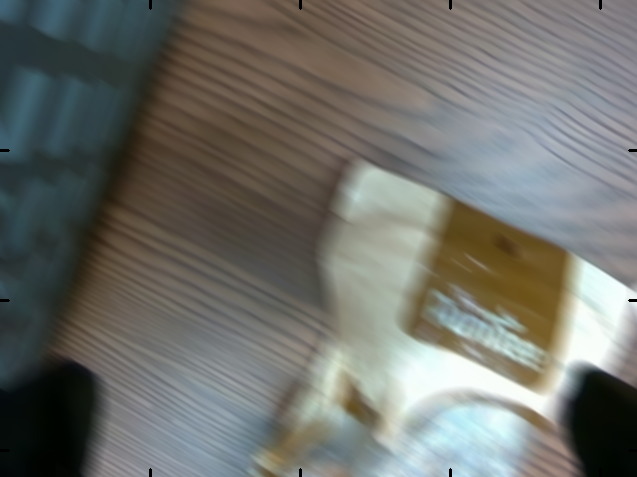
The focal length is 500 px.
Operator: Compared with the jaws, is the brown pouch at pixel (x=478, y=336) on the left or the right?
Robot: The side of the gripper that the brown pouch at pixel (x=478, y=336) is on is the right.
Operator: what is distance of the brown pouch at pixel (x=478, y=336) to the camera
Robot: The brown pouch at pixel (x=478, y=336) has a depth from the camera of 20.8 cm.
